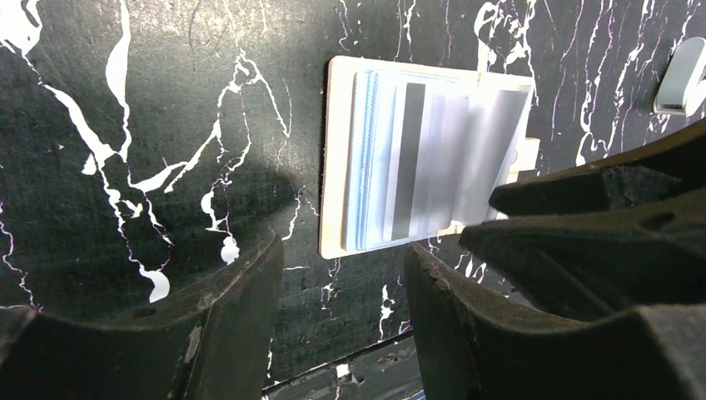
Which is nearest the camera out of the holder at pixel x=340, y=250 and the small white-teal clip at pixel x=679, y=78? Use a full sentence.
Of the holder at pixel x=340, y=250 and the small white-teal clip at pixel x=679, y=78, nearest the camera position is the holder.

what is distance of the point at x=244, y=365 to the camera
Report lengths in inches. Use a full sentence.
The range from the camera to the point at x=244, y=365 is 3.8 in.

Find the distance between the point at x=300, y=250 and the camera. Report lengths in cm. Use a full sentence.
In this image, the depth of the point at x=300, y=250 is roughly 19.1 cm.

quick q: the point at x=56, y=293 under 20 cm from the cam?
Yes

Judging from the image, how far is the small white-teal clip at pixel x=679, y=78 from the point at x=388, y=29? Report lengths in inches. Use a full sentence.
The small white-teal clip at pixel x=679, y=78 and the point at x=388, y=29 sit about 13.4 in from each other.

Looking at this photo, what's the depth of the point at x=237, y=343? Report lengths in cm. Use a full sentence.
From where the picture was taken, the point at x=237, y=343 is about 9.0 cm away.

